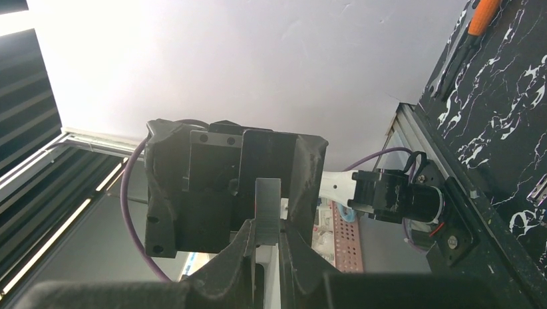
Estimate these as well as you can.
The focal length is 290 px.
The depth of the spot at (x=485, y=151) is 15.9 inches.
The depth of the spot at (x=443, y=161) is 19.5 inches.
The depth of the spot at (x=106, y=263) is 101.1 inches.
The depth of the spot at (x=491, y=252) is 14.2 inches.
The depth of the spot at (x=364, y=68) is 26.7 inches.
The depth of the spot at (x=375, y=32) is 24.7 inches.
